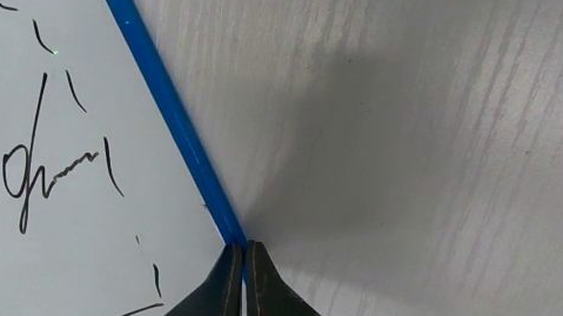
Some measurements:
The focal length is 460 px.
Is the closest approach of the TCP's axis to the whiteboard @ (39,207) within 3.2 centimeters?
no
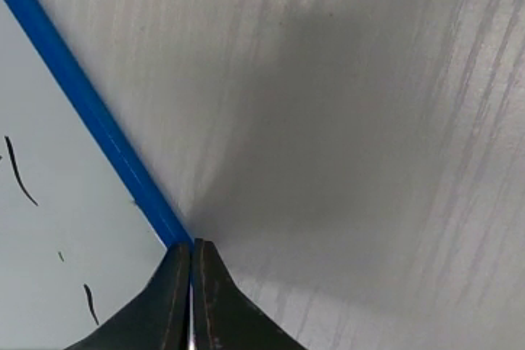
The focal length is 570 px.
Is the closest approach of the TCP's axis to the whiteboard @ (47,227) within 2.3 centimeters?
no
